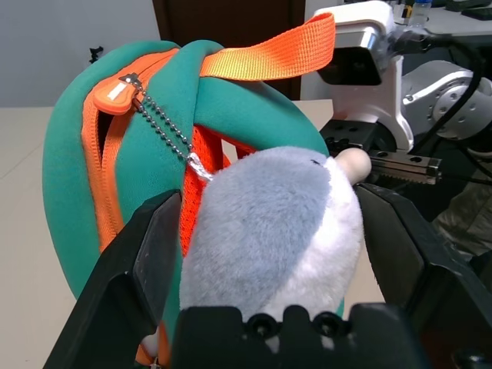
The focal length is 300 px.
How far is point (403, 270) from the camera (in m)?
0.083
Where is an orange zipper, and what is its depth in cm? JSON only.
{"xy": [101, 163], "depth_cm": 13.7}
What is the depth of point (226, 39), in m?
2.120
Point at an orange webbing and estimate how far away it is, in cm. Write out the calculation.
Pixel: (300, 51)
Edge pixels: (220, 77), (334, 36)
Size in the image = √((334 - 220)² + (77 - 36)²) = 121 px
True size ≈ 6.0 cm
Distance from the camera = focal length · true size / size in the image = 300 · 6.0 / 121 = 14.9 cm
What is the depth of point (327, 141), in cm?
21.0
